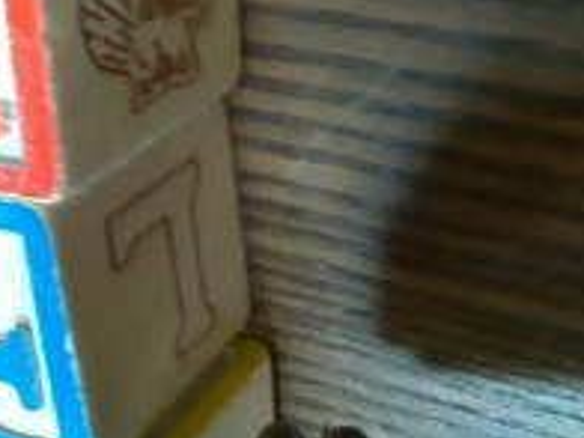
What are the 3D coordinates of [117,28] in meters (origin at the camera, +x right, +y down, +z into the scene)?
(-0.015, -0.016, 0.080)

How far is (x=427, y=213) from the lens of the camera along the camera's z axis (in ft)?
0.325

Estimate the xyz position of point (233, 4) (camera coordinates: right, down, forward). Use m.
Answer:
(-0.006, -0.022, 0.096)

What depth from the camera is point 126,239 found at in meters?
0.091

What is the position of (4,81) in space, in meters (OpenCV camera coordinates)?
(-0.023, -0.011, 0.076)

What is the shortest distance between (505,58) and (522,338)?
0.030 m

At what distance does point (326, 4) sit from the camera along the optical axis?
9.4cm

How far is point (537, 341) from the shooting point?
100 millimetres

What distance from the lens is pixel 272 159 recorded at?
10.5 centimetres

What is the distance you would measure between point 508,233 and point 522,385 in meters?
0.018

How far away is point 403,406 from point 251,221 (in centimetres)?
2.7

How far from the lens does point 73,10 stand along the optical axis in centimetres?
7.4

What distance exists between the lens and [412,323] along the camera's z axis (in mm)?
106

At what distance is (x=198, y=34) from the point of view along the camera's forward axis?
0.091 m

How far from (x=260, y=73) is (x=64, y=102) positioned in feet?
0.097

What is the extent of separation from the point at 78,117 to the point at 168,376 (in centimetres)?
3.4

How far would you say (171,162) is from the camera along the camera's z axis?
9.5 centimetres
